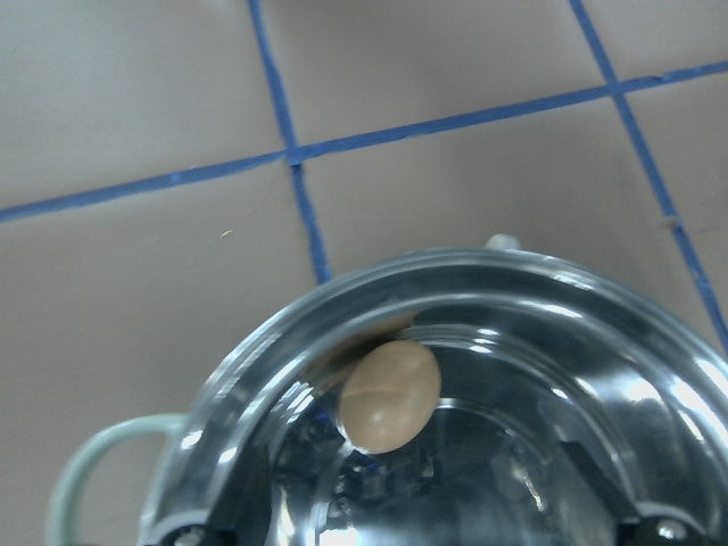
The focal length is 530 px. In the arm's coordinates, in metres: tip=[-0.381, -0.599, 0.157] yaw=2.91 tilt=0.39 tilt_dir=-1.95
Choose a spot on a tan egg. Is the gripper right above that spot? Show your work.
Tan egg: at (388, 403)
Where the gripper would land: (381, 448)
Offset right in the picture ≈ 0.002 m
Offset up in the picture ≈ 0.021 m
Picture right, in the arm's axes = (cos(yaw), sin(yaw)) = (cos(2.91), sin(2.91)) = (-0.973, 0.230)
Picture up, in the arm's axes = (-sin(yaw), cos(yaw)) = (-0.230, -0.973)
Move = offset right × picture right + offset up × picture up = 0.002 × (-0.973, 0.230) + 0.021 × (-0.230, -0.973) = (-0.007, -0.020) m
New position = tip + move = (-0.381, -0.599) + (-0.007, -0.020) = (-0.388, -0.619) m
Distance to move = √((-0.007)² + (-0.020)²) = 0.021 m
Lined up (within 0.02 m)? 0.021 ≥ 0.02, so no
